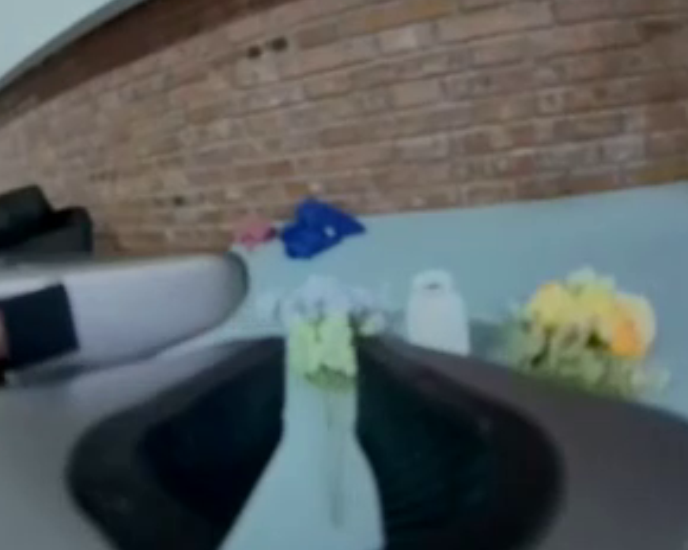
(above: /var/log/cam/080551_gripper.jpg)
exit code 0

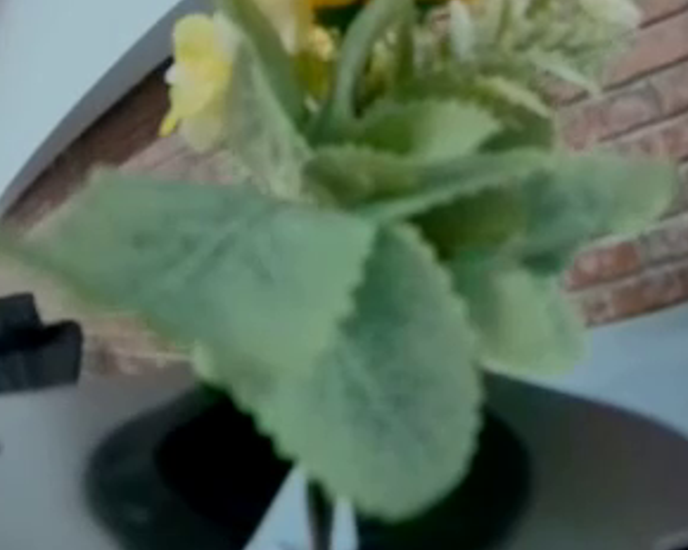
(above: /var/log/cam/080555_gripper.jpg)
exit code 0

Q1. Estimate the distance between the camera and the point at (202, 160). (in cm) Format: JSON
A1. {"answer_cm": 67.3}

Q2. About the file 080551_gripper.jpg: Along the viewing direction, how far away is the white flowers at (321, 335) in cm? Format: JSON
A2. {"answer_cm": 41.9}

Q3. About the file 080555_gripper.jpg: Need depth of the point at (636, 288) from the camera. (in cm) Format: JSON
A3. {"answer_cm": 41.2}

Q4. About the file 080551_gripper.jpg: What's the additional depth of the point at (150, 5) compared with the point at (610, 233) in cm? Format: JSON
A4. {"answer_cm": 12.8}

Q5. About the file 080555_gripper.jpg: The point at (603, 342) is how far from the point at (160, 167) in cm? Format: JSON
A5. {"answer_cm": 88.9}

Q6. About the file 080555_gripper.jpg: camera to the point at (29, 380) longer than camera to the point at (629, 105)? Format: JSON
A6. {"answer": true}

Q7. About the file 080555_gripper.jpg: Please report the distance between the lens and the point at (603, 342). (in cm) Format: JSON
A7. {"answer_cm": 41.4}

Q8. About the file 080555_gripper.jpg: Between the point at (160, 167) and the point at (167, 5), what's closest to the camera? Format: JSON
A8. {"answer": "point at (167, 5)"}

